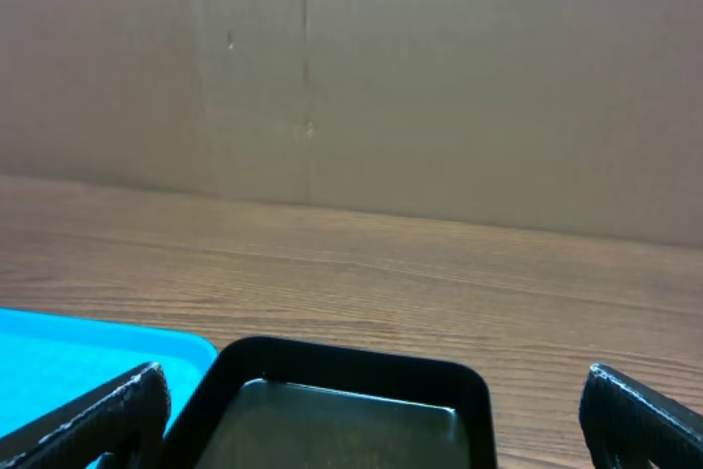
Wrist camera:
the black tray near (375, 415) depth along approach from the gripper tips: 6.0 inches
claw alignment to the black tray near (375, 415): right: 0.1 inches, down: 7.0 inches
